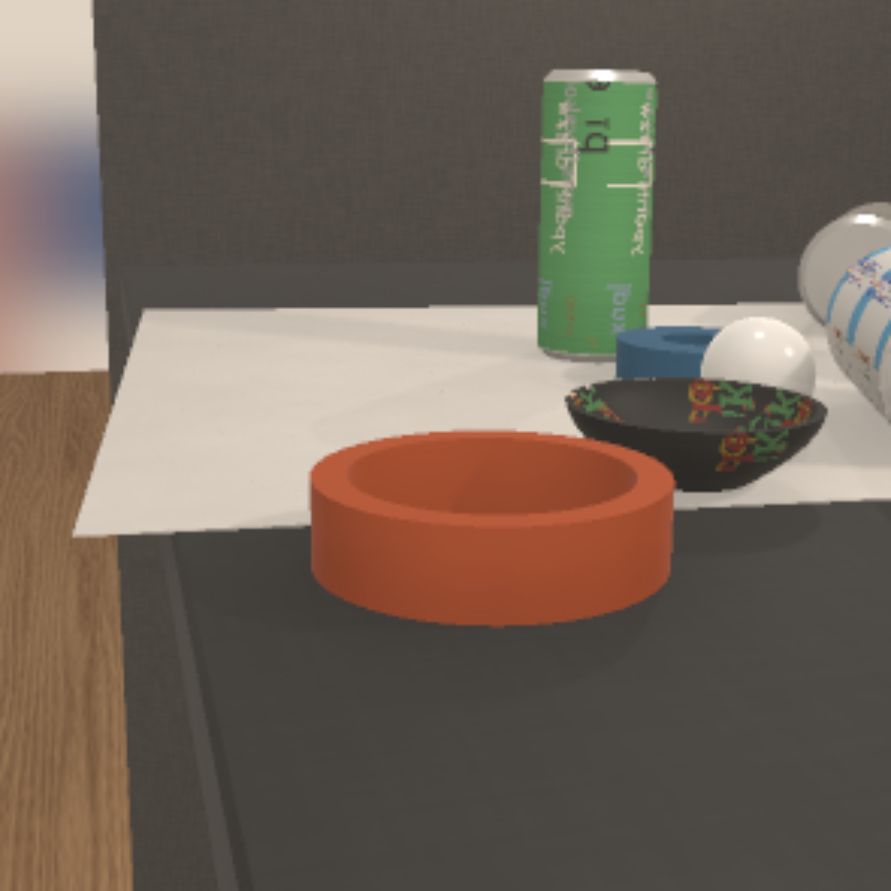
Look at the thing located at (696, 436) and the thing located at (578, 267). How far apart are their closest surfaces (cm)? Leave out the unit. 15.5
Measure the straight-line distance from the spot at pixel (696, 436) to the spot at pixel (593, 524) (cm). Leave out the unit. 9.4
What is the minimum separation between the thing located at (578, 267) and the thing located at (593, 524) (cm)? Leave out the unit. 24.0
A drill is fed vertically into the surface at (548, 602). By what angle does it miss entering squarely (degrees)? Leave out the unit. 90
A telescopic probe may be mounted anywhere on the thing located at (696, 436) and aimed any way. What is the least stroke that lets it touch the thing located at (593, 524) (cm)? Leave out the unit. 1.9
